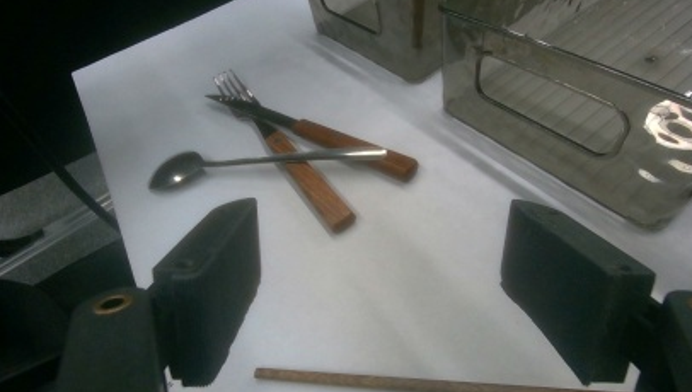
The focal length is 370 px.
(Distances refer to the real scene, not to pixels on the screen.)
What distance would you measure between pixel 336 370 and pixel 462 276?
0.257 feet

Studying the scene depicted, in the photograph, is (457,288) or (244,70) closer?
(457,288)

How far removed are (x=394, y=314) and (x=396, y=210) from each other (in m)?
0.06

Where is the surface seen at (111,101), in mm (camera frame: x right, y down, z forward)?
(-234, -95, 369)

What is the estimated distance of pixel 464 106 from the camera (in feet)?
0.80

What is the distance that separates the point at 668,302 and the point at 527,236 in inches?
1.18

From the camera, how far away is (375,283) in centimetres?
19.8

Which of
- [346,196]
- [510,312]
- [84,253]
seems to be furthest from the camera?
[84,253]

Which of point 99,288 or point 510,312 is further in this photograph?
point 99,288

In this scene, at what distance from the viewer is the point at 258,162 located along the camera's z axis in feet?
0.85

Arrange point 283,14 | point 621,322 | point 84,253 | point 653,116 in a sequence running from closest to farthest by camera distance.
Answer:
point 621,322
point 653,116
point 283,14
point 84,253

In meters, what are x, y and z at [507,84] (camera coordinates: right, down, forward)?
(0.117, -0.081, 0.268)

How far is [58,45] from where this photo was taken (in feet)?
3.24

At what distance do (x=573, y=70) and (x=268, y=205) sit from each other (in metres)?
0.18

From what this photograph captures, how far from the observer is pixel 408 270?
0.20 metres

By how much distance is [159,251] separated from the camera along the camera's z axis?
0.24 metres

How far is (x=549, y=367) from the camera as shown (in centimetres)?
15.9

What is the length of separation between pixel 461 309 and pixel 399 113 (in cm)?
15.3

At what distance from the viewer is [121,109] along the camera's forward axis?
355 millimetres

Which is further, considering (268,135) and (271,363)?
(268,135)

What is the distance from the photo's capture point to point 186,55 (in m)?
0.40

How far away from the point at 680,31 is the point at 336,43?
269 millimetres

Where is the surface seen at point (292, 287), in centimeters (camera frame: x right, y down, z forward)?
(-3.0, 5.1, 20.6)
